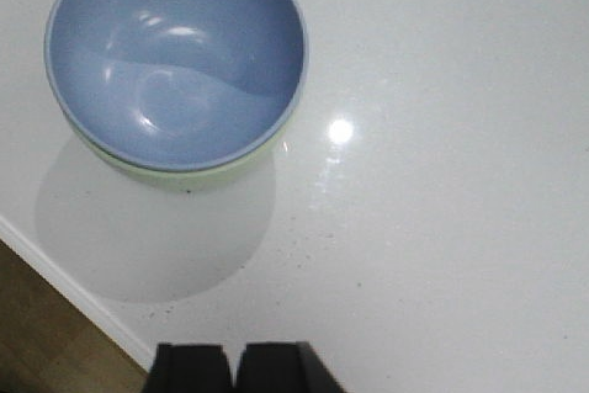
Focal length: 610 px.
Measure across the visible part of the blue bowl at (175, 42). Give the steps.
Real span ≈ 13.4 cm
Opposite edges: (46, 58), (304, 58)
Apparent span = 304 - 46 = 258 px
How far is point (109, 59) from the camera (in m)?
0.359
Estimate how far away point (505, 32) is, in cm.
40.7
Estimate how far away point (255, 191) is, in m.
0.362
